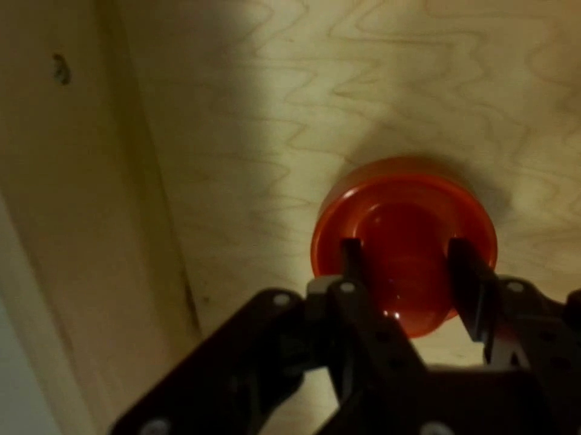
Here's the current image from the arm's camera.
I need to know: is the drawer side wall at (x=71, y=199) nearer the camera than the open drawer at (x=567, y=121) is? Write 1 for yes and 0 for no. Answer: 1
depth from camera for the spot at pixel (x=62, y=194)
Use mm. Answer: About 141 mm.
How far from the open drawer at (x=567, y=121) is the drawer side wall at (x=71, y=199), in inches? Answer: About 7.7 in.
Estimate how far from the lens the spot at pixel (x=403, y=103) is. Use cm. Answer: About 19.0 cm.
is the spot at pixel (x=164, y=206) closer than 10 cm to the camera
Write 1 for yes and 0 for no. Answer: 0
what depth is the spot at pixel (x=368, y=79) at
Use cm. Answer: About 18.8 cm.
